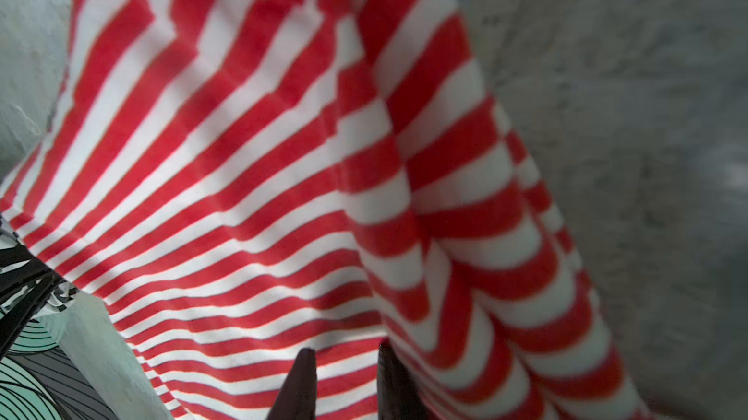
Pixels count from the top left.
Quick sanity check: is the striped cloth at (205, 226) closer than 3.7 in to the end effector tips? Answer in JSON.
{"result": true}
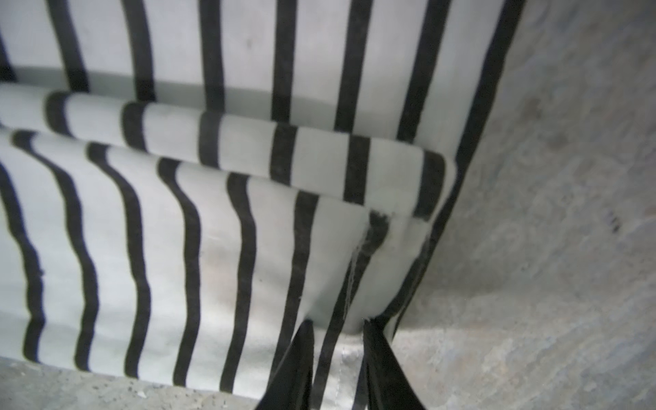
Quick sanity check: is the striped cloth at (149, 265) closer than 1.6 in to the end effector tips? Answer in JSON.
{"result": false}
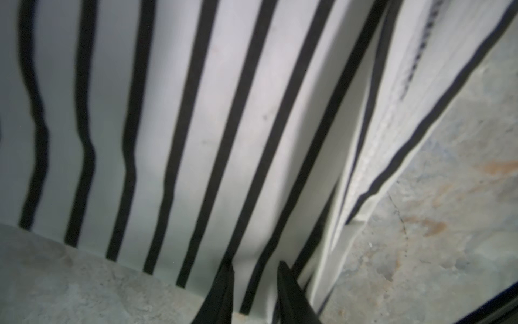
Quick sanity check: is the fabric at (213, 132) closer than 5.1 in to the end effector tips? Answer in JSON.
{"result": true}
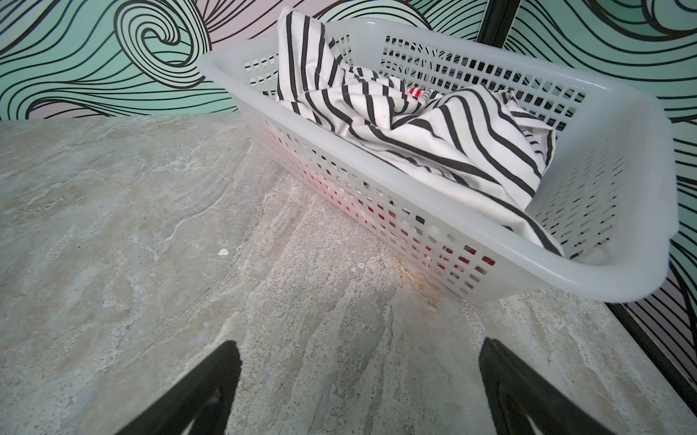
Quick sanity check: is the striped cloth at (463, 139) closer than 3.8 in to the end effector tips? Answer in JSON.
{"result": false}
